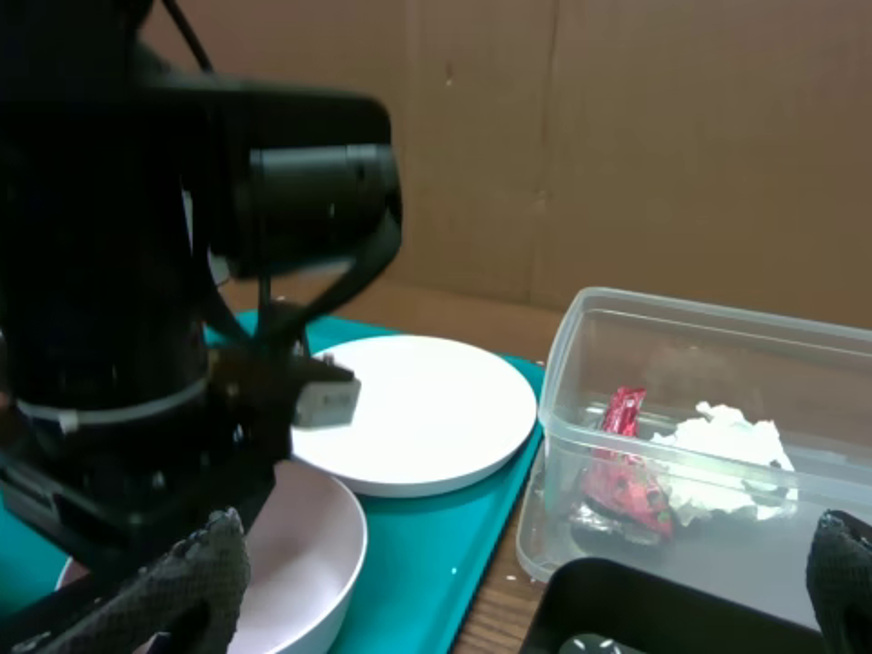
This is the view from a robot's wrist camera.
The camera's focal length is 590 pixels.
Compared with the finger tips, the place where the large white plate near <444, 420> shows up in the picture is higher.
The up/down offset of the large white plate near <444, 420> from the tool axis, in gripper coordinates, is 16.8 centimeters down.
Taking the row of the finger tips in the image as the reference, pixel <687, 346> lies above it.
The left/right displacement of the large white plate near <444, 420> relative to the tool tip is 6.0 centimeters to the left.
